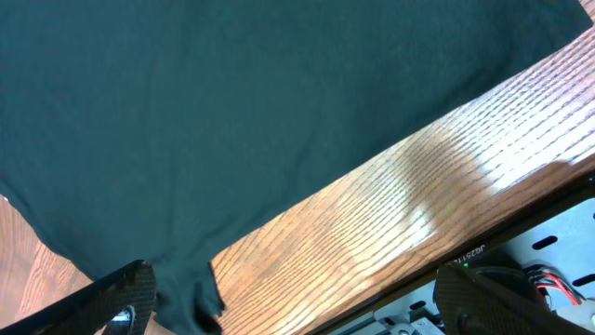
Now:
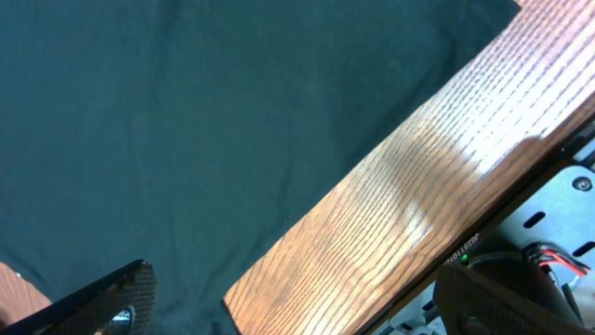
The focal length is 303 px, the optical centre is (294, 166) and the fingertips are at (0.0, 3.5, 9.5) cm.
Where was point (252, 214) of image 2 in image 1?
[259, 183]
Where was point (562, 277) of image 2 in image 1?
[556, 303]
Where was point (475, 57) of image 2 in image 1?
[528, 67]
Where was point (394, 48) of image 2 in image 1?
[447, 41]
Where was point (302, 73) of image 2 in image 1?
[345, 49]
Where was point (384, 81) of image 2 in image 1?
[427, 74]
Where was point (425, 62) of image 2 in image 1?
[476, 62]
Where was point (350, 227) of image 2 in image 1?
[355, 215]
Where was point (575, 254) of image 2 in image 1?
[575, 283]
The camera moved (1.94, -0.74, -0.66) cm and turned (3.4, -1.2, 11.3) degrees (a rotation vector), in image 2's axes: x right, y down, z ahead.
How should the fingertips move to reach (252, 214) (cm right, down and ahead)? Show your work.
Match in image 1: (259, 183)
Lens distortion: small
Corrected for the turn = (259, 183) rotated by (-3.4, 1.2, -11.3) degrees = (271, 207)
Disparity in x = 271 − 252 = 19 px
Pixels from centre = 271 − 294 = -23 px
Depth = (focal length × move right − pixels from centre × move ahead) / disparity = (303 × 1.94 − (-23) × (-0.66)) / 19 = (587.82 − 15.18) / 19 = 572.64 / 19 = 30.1 cm
Right of the camera = (x − centre x) × depth / focal length = (252 − 294) × 30.1 / 303 = -4.2 cm
Down from the camera = (y − centre y) × depth / focal length = (214 − 166) × 30.1 / 303 = 4.8 cm
Offset = (right, down, depth) − fingertips = (-4.2, 4.8, 30.1) − (0.0, 3.5, 9.5) = (-4.2, 1.3, 20.6) cm
Between the fingers? no
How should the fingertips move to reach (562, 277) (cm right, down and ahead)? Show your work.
Match in image 1: (556, 303)
Lens distortion: small
Corrected for the turn = (556, 303) rotated by (-3.4, 1.2, -11.3) degrees = (599, 270)
Disparity in x = 599 − 562 = 37 px
Pixels from centre = 599 − 294 = 305 px
Depth = (focal length × move right − pixels from centre × move ahead) / disparity = (303 × 1.94 − 305 × (-0.66)) / 37 = (587.82 − (-201.3)) / 37 = 789.12 / 37 = 21.3 cm
Right of the camera ≈ 19.1 cm
Down from the camera ≈ 7.9 cm
Offset = (right, down, depth) − fingertips = (19.1, 7.9, 21.3) − (0.0, 3.5, 9.5) = (19.1, 4.4, 11.8) cm
Between the fingers? no
